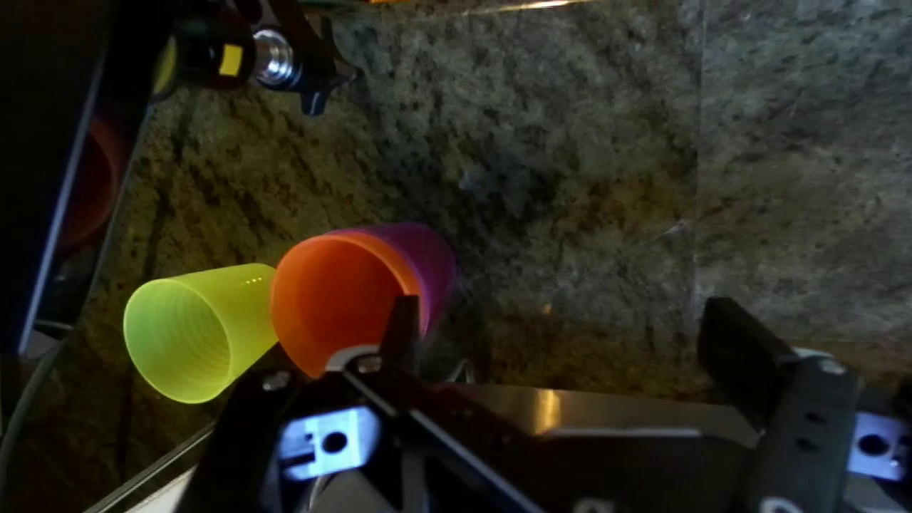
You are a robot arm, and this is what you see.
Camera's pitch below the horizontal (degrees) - 69°
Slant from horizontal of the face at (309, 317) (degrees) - 79°
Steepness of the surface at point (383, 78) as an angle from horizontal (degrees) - 0°
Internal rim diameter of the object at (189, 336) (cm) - 7cm
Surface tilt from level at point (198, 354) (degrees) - 82°
